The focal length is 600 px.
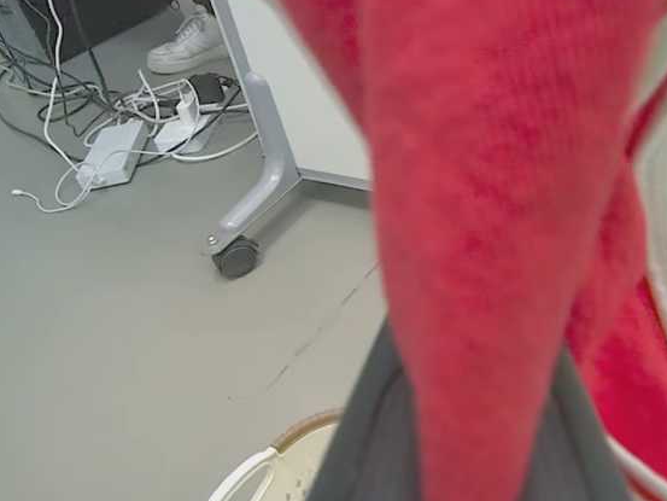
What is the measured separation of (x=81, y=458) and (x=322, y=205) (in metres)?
0.48

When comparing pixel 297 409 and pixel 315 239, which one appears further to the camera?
pixel 315 239

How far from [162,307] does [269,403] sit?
0.888 feet

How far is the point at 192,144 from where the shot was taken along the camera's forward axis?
1291 millimetres

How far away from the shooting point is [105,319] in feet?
3.07

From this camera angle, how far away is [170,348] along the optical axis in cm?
85.8

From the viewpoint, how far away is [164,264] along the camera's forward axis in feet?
3.30

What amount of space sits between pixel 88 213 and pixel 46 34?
0.79 meters

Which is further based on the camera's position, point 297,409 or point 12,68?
point 12,68

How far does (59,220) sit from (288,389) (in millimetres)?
646

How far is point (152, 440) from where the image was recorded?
75.4 cm

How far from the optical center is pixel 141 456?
74.0 cm

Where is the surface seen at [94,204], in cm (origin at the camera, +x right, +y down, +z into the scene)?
(-42.9, -8.8, 119.7)

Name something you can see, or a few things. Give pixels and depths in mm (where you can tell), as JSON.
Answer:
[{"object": "shoe", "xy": [189, 42], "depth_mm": 1639}, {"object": "cloth", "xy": [491, 80]}]

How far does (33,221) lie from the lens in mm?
1201

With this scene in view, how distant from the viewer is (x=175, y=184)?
3.897 ft

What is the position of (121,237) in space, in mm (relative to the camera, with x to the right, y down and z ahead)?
(-349, -25, 1094)

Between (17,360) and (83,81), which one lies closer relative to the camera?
(17,360)
